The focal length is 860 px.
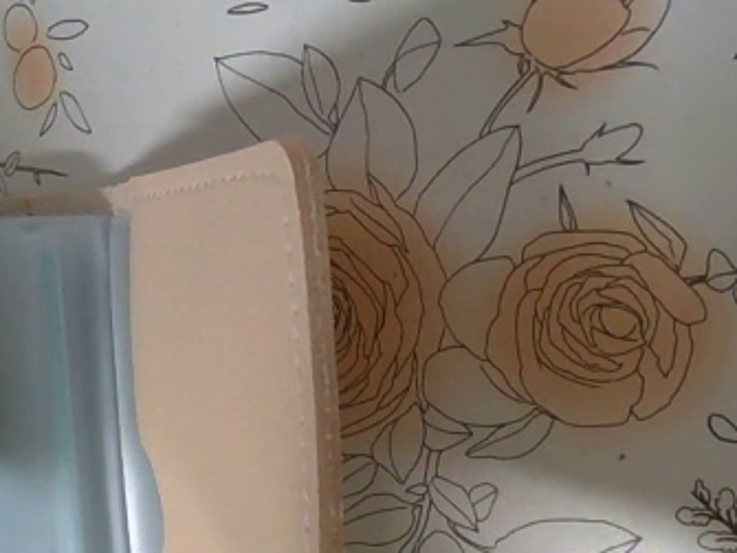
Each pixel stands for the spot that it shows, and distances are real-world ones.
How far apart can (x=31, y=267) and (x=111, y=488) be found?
40mm

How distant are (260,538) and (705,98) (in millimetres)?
82

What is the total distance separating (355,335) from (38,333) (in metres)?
0.055

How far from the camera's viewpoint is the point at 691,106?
0.347 ft

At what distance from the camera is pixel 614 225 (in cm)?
11.1

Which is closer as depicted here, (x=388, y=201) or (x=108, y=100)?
(x=388, y=201)

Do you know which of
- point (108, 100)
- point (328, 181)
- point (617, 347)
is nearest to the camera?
point (617, 347)

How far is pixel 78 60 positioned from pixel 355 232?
0.219 feet

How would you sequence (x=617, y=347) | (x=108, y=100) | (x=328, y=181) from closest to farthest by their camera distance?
(x=617, y=347)
(x=328, y=181)
(x=108, y=100)

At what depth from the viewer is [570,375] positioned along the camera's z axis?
0.115 metres

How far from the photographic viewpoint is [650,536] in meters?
0.111

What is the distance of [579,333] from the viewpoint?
0.374ft

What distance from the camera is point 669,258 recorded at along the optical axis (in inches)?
4.24

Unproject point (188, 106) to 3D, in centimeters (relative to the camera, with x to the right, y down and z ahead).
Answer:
(-3.0, -2.8, 14.6)

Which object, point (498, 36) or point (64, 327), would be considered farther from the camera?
point (64, 327)

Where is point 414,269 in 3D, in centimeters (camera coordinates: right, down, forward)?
(0.7, -0.1, 12.6)

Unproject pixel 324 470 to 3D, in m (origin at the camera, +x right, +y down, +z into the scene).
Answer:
(-0.006, 0.026, 0.115)

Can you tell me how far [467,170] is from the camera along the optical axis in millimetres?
121

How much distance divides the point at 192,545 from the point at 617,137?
0.283 ft

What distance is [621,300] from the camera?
0.111 metres

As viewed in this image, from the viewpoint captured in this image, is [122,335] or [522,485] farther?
[122,335]

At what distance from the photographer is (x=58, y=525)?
14.4cm

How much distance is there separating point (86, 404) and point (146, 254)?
2.8 cm
